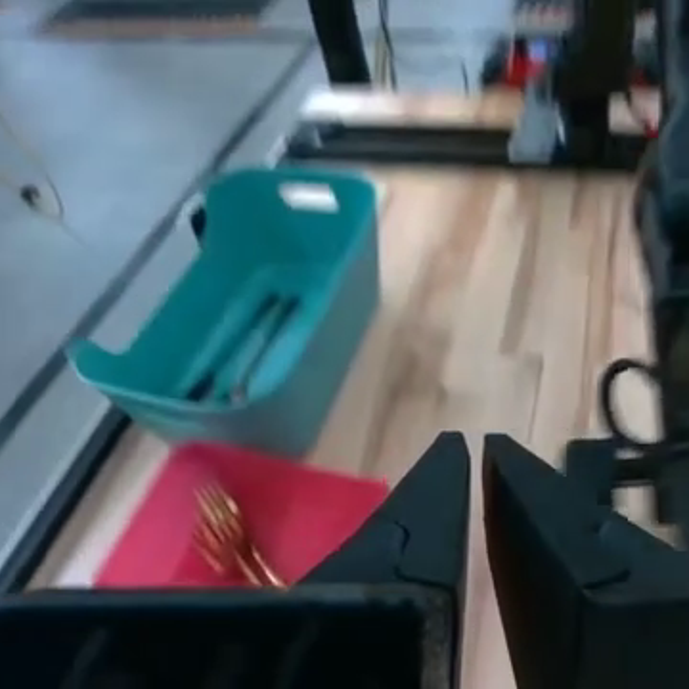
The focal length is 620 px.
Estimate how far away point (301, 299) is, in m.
0.644
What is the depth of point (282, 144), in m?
0.817
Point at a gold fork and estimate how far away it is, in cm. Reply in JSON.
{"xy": [224, 542], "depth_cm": 47.1}
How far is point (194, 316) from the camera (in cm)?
59.7
